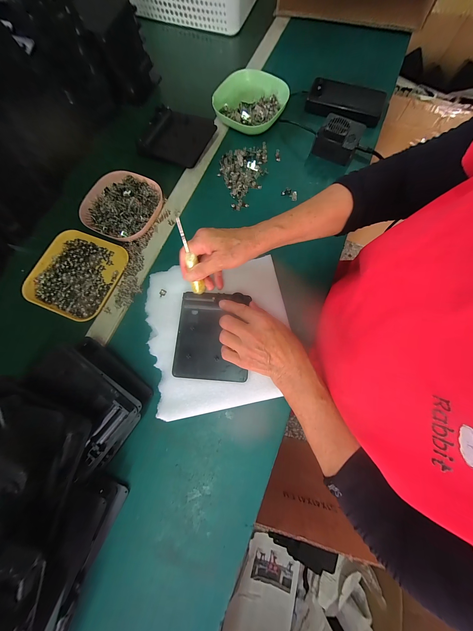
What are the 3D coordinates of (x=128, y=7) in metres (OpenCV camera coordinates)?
(-0.210, -0.597, 0.412)

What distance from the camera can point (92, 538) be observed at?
0.258 meters

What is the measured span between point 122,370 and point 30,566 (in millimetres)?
190

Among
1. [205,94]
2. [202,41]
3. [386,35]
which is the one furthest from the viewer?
[205,94]

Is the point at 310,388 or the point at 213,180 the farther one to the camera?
the point at 213,180

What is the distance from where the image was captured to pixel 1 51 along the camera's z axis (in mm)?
306

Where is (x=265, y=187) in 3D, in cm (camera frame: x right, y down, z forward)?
(5.6, -25.1, 41.4)

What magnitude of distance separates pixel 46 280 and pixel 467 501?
0.566 meters

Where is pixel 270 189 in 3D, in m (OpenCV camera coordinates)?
(0.065, -0.244, 0.412)

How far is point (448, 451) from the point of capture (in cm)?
15.9

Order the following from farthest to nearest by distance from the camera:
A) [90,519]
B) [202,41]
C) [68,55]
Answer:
[202,41] > [68,55] > [90,519]

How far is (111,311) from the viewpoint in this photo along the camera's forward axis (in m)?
0.353

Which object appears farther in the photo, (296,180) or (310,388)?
(296,180)

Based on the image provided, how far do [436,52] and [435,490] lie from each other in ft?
4.639

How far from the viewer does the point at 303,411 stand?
10.45 inches

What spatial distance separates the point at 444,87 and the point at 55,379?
1551 mm

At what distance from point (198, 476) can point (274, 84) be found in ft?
2.416

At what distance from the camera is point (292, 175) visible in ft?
1.367

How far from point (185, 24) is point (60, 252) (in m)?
0.700

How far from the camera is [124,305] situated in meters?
0.355

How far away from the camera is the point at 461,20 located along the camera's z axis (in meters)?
0.747

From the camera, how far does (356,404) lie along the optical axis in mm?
226

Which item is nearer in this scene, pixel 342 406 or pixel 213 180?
pixel 342 406
